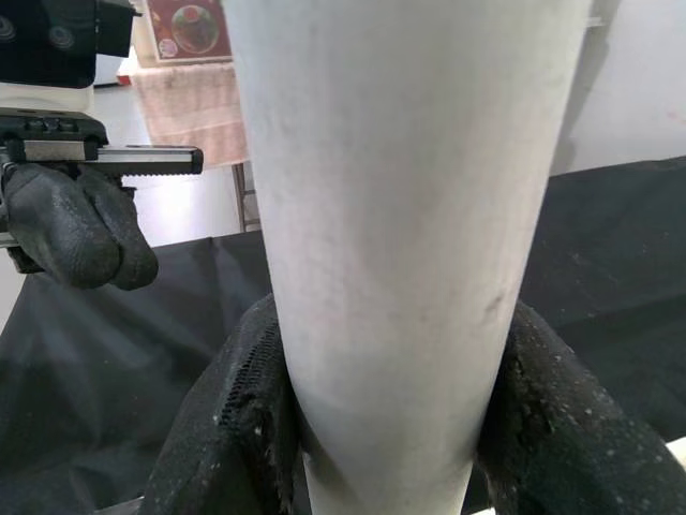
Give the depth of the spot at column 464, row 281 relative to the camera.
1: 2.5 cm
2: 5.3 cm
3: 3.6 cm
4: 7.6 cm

2

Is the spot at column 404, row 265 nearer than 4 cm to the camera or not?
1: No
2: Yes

1

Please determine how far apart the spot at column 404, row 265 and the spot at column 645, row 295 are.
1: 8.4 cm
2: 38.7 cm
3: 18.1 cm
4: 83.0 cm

2

